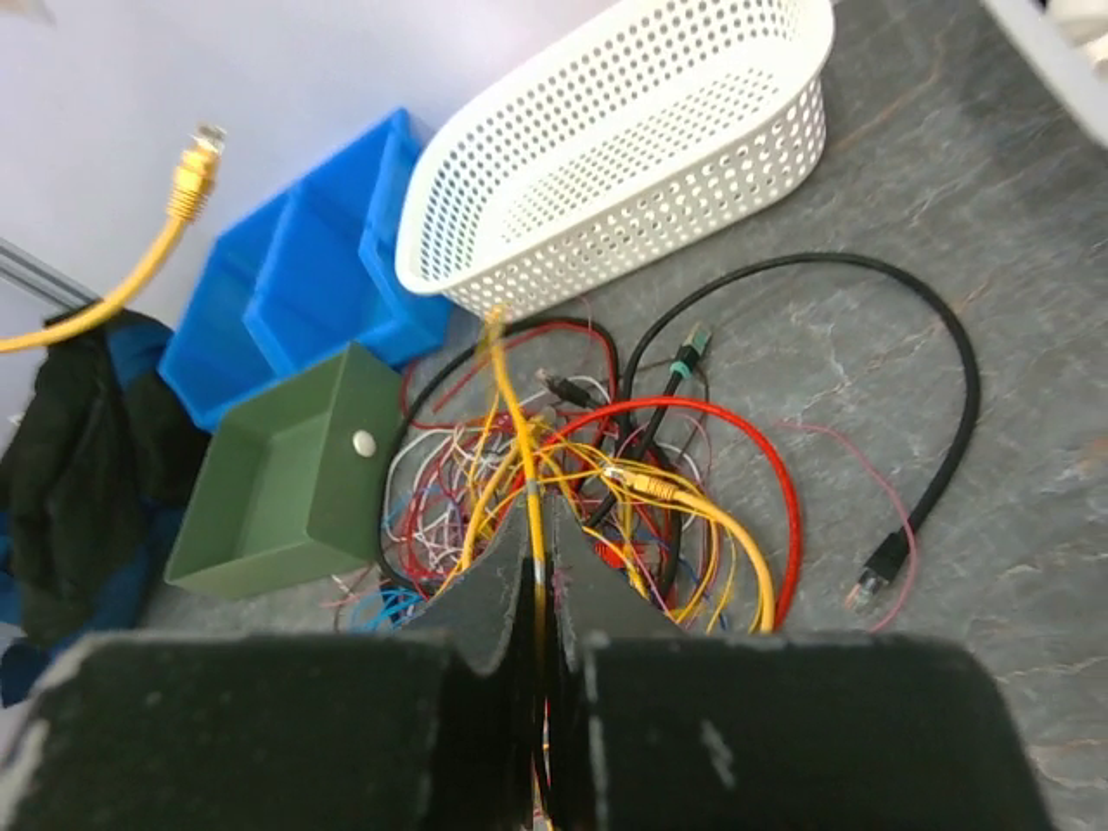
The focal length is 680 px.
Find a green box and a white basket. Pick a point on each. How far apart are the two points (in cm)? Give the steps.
Green box: pixel (283, 515), depth: about 62.7 cm
White basket: pixel (667, 120), depth: about 58.1 cm
Offset in the image plane: about 49.3 cm
Depth offset = 62.7 - 58.1 = 4.6 cm
Total distance = sqrt(offset in the image plane^2 + depth offset^2) = sqrt(49.3^2 + 4.6^2) = 49.5 cm
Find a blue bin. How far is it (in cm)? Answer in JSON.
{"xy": [298, 284], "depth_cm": 66.3}
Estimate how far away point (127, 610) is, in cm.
66.0
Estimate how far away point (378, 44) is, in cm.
60.8
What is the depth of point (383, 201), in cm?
58.4
